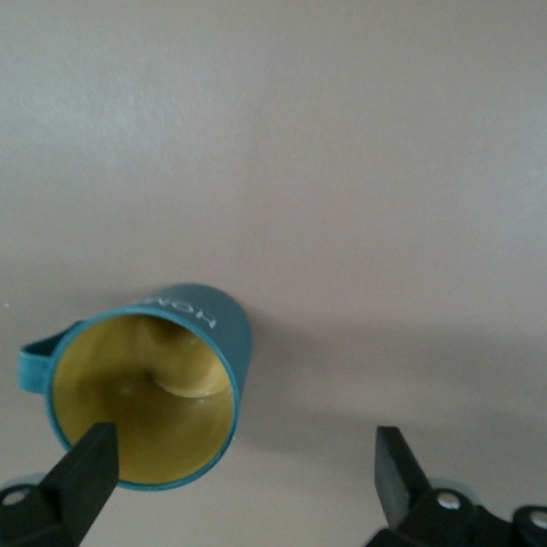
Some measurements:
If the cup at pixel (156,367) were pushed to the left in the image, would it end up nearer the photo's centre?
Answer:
no
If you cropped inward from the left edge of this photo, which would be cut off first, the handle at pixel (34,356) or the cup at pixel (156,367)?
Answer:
the handle
